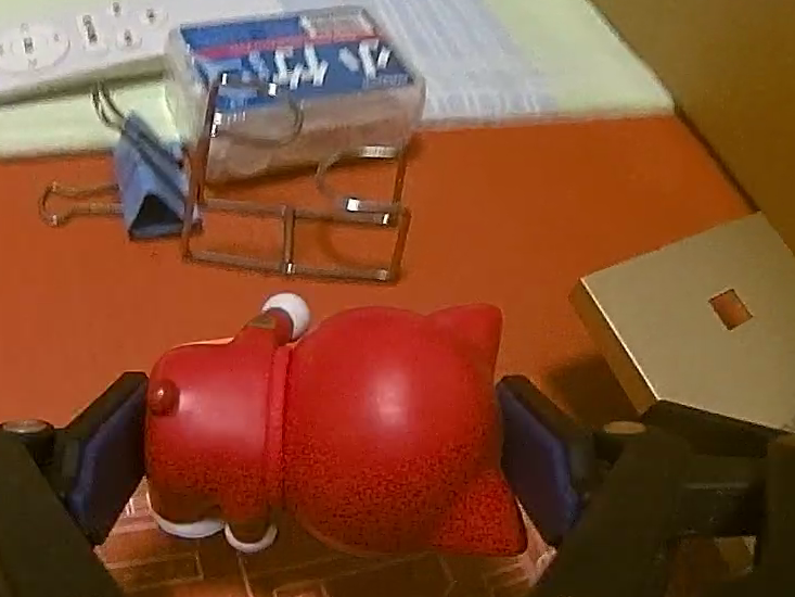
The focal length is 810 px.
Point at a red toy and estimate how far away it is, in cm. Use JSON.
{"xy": [363, 422], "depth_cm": 12.2}
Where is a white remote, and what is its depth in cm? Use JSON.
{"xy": [117, 40], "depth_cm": 29.5}
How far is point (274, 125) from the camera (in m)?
0.269
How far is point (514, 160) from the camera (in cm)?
31.6
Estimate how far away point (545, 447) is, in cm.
11.3
